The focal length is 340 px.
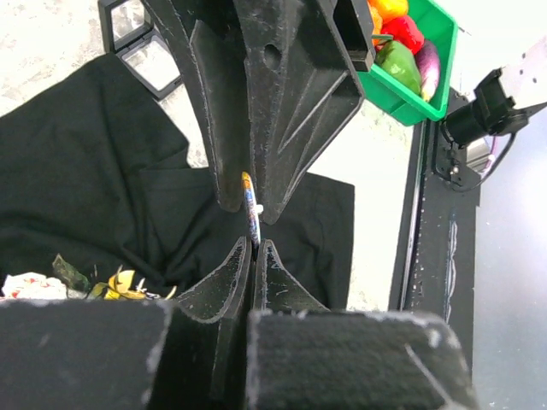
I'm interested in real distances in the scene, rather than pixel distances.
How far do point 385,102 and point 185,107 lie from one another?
1.025ft

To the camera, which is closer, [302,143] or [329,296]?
[302,143]

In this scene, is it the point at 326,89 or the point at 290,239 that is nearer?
the point at 326,89

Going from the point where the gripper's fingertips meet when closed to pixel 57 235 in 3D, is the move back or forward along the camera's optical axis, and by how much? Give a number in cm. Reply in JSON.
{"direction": "forward", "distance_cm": 14.9}

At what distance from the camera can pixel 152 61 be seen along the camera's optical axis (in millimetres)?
400

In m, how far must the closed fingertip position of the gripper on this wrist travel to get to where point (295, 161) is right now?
0.044

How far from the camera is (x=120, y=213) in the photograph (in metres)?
0.323

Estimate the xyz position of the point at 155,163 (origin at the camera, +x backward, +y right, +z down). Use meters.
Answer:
(-0.357, -0.124, -0.047)

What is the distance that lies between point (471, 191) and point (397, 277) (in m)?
0.238

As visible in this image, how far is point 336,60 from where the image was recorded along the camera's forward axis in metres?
0.138

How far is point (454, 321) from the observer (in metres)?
0.478

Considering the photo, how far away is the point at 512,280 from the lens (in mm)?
557

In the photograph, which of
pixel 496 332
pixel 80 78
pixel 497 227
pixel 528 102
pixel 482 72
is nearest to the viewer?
pixel 80 78

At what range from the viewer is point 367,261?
449 millimetres

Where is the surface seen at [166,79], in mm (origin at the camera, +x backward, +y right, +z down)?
(-400, -127, -153)

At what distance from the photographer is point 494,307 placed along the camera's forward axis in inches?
20.50

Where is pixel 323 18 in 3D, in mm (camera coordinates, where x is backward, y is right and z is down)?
(-118, 18, -67)

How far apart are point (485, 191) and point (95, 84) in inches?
24.69

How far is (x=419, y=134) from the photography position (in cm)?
56.6

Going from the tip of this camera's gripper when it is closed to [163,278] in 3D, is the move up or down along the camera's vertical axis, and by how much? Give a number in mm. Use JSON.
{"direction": "down", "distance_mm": 47}

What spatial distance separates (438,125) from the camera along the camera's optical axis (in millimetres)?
580

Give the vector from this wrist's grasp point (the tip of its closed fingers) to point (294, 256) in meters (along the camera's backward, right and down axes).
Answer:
(-0.250, 0.032, 0.041)

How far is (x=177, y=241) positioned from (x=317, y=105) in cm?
23.9

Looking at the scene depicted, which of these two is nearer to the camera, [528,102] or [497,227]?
[528,102]

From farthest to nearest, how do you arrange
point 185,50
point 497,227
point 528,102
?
point 497,227 → point 528,102 → point 185,50

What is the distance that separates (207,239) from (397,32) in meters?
0.439

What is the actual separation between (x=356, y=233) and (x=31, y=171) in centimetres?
37.7
